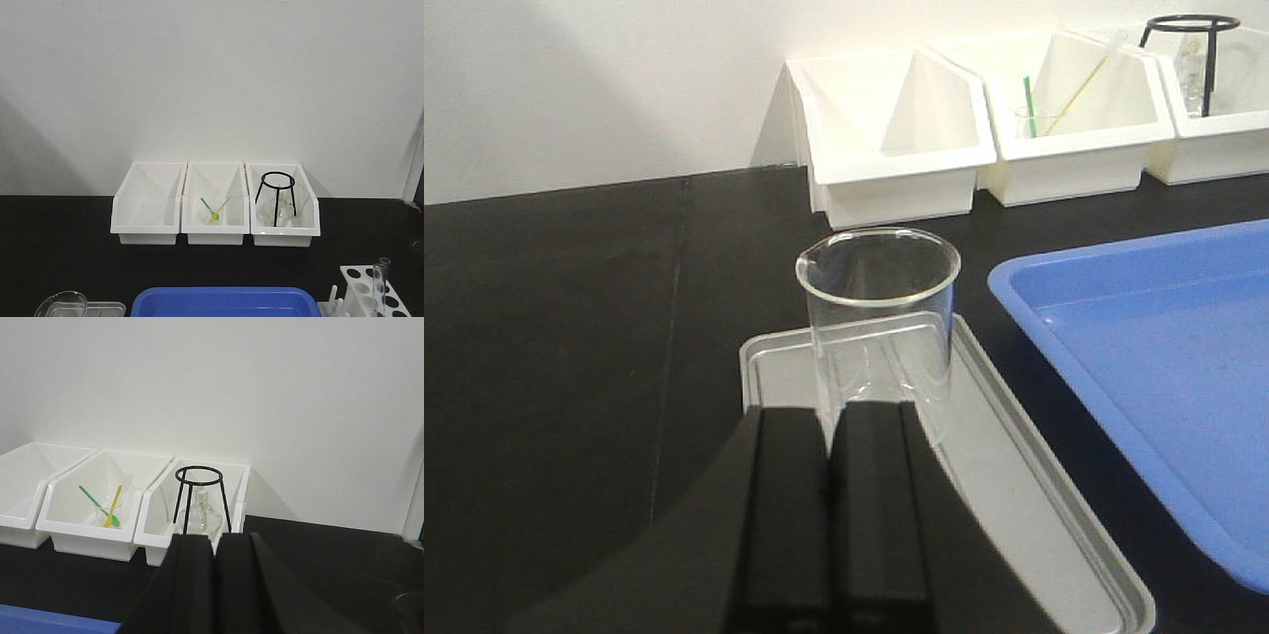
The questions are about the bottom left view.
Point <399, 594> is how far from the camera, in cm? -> 51.9 cm
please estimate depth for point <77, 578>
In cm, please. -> 51.2 cm
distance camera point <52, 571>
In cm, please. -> 52.4 cm
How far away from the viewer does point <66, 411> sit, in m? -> 0.711 m
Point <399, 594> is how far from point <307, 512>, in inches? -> 8.9 in
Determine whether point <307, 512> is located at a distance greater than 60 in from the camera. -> No
